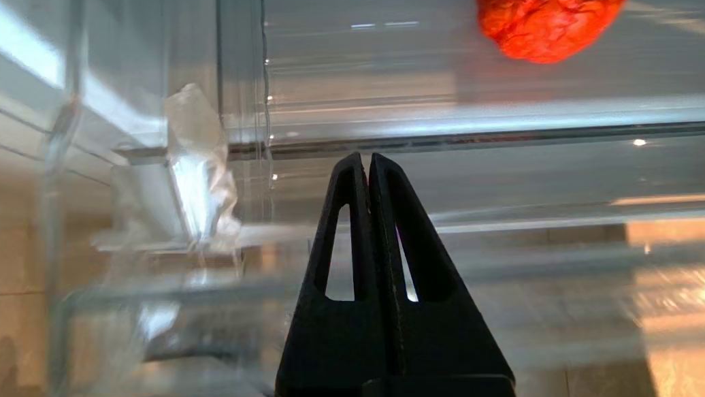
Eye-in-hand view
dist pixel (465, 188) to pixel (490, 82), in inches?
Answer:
2.6 in
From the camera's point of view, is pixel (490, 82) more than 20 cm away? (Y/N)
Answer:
Y
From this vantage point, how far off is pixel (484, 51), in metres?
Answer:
0.263 m
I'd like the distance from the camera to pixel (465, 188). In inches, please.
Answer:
11.0 in
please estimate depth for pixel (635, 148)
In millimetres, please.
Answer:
307 mm
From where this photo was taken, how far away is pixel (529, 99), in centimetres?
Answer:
27.2 cm
